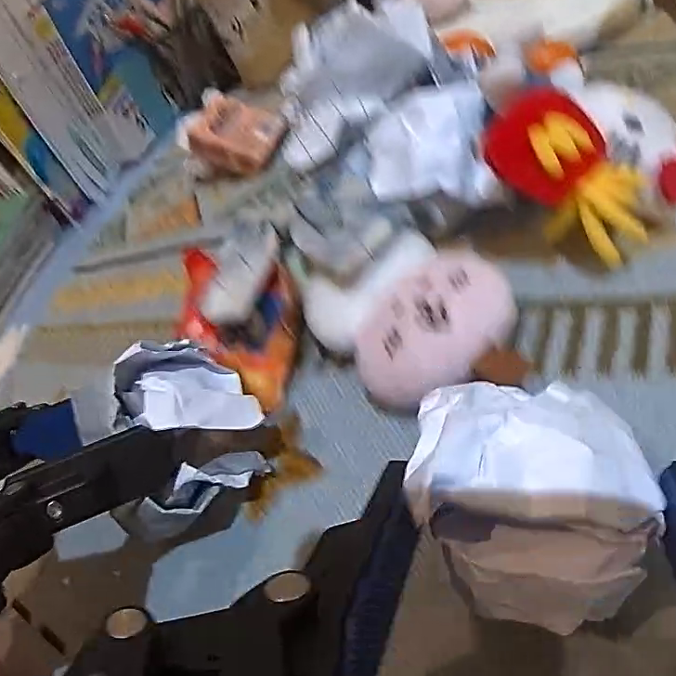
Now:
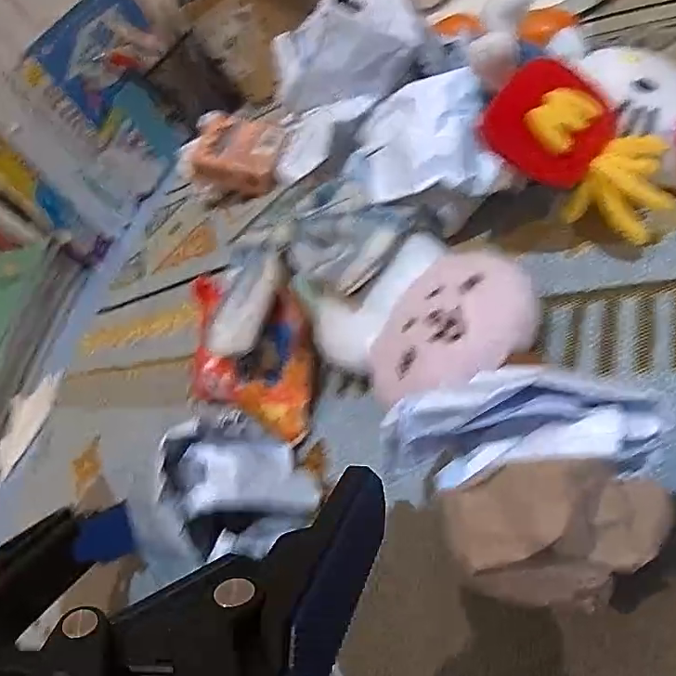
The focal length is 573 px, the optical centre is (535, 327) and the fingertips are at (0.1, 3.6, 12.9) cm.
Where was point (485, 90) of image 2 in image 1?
[488, 108]
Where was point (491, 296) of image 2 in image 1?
[476, 296]
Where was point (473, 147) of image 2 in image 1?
[471, 158]
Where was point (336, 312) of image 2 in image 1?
[326, 293]
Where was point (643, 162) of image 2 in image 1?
[624, 192]
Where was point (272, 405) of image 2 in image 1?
[254, 374]
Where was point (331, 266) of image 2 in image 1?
[328, 250]
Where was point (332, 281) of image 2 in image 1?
[329, 264]
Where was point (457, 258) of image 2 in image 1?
[444, 257]
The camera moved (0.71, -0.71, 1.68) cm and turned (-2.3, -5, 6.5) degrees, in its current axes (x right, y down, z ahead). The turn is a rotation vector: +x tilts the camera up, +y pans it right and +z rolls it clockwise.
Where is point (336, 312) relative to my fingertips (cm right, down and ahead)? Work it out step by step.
Same point in image 1: (326, 293)
Lens distortion: small
Corrected for the turn = (326, 293) rotated by (2.3, 5, -6.5) degrees = (377, 292)
Parallax in x = 377 − 336 = 41 px
Pixels from centre = 377 − 535 = -158 px
Depth = (focal length × move right − pixels from centre × move ahead) ÷ parallax = (573 × 0.71 − (-158) × 1.68) ÷ 41 = (406.83 − (-265.44)) ÷ 41 = 672.27 ÷ 41 = 16.4 cm
Right of the camera ≈ -5.9 cm
Down from the camera ≈ -0.5 cm
Offset = (right, down, depth) − fingertips = (-5.9, -0.5, 16.4) − (0.1, 3.6, 12.9) = (-6.0, -4.1, 3.5) cm
If I closed now, would that point be between the fingertips? no
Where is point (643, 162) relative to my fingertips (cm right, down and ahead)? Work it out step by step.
Same point in image 1: (624, 192)
Lens distortion: too large to triangulate
Depth by eye ≈ 15.7 cm
Right of the camera ≈ 3.1 cm
Down from the camera ≈ -4.7 cm
Offset = (right, down, depth) − fingertips = (3.1, -4.7, 15.7) − (0.1, 3.6, 12.9) = (3.0, -8.3, 2.8) cm
If I closed now, would that point be between the fingertips? no
